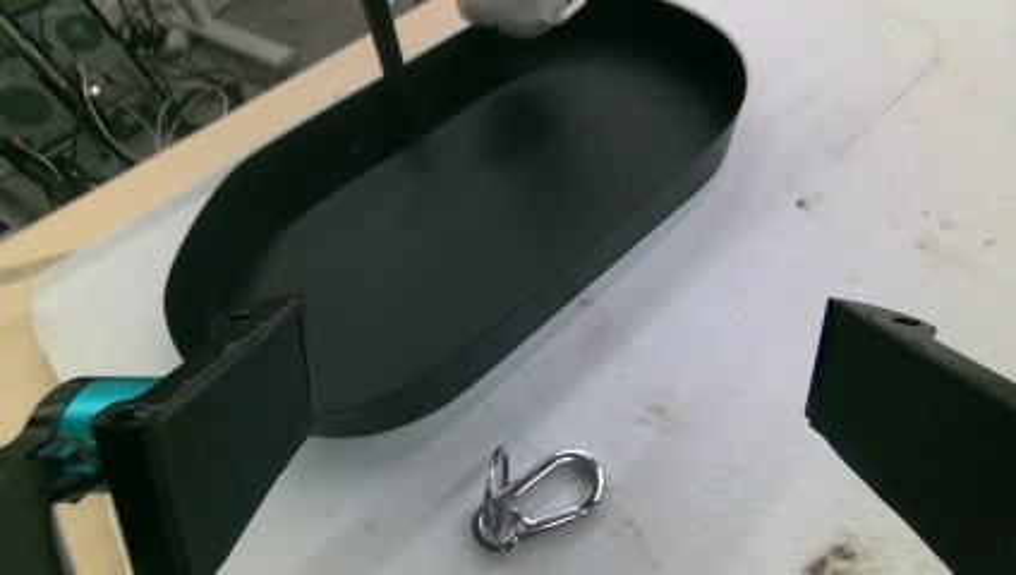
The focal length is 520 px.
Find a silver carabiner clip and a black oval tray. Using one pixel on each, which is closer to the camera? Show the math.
Silver carabiner clip: at (502, 525), depth ≈ 18.0 cm
Black oval tray: at (442, 207), depth ≈ 26.5 cm
Compare the depths: 18.0 < 26.5
Closer: silver carabiner clip
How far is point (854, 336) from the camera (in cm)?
8.5
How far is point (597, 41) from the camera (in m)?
0.318
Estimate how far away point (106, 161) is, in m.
1.187
